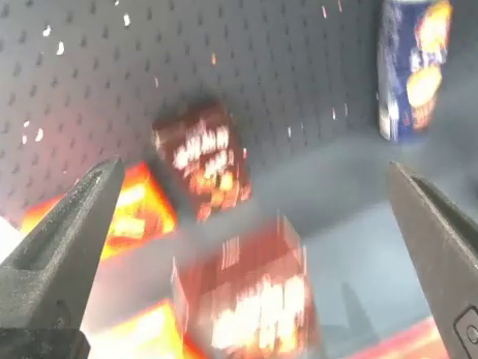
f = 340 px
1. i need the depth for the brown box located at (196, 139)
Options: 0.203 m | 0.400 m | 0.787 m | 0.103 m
0.400 m
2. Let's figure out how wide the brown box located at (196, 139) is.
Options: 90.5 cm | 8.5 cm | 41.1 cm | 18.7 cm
8.5 cm
